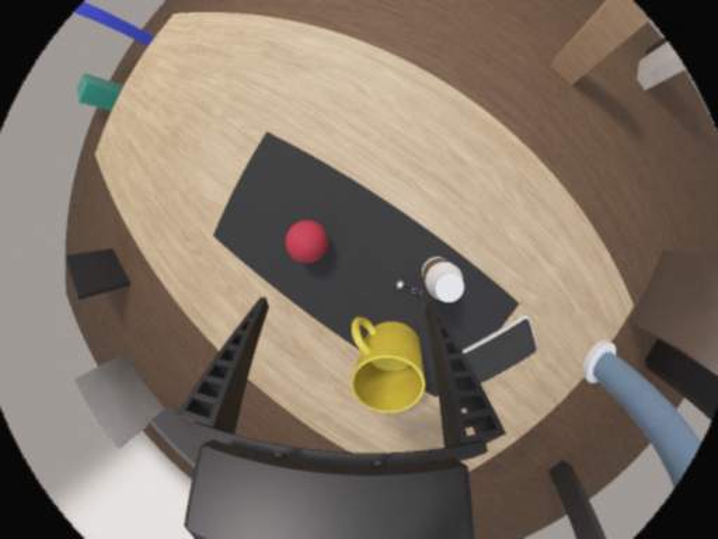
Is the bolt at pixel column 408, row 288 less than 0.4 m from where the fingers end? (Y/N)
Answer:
Y
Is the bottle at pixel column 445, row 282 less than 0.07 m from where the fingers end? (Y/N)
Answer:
N
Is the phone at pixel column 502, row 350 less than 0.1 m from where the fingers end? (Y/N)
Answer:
N
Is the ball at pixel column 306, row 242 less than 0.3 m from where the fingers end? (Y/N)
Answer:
Y
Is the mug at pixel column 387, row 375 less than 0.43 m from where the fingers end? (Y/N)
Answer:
Y
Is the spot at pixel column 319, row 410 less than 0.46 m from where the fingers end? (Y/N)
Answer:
Y
